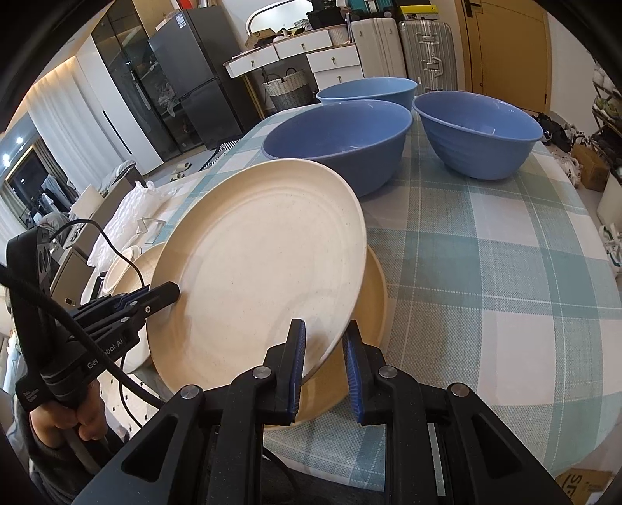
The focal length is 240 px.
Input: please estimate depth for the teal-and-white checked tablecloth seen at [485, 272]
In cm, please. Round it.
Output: 19
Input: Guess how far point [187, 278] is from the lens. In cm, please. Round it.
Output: 20
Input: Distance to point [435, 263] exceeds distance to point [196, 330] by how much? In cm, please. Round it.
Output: 4
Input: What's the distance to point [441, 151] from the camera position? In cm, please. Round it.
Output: 24
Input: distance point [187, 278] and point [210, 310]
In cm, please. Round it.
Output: 5
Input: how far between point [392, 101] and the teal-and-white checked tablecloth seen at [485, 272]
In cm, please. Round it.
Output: 27
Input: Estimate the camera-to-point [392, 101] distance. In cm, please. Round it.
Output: 28
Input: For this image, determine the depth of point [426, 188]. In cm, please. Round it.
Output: 27
